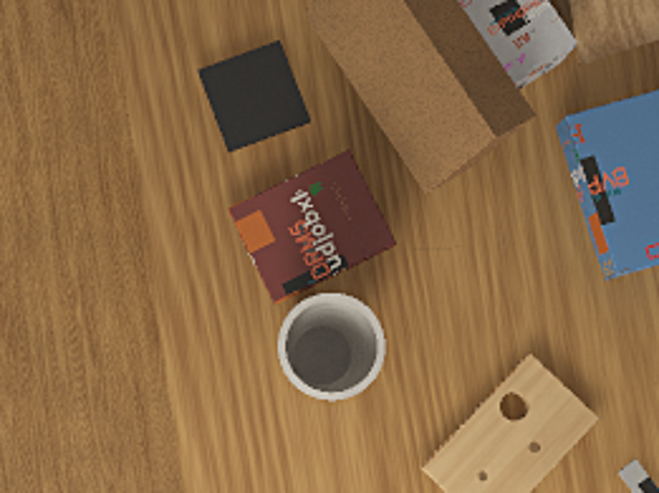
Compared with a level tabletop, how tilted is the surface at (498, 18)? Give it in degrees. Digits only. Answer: 0
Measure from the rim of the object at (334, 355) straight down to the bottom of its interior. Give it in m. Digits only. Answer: 0.093
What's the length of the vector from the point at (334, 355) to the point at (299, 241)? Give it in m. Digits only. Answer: 0.083
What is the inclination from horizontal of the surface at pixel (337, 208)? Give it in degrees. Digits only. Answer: 0
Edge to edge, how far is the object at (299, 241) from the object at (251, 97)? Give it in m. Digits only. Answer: 0.031
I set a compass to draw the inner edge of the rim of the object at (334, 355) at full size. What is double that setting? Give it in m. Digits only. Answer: 0.057
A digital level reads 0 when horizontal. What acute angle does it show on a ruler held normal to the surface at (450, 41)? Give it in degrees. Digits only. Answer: 60
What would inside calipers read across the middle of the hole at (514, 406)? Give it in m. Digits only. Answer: 0.020
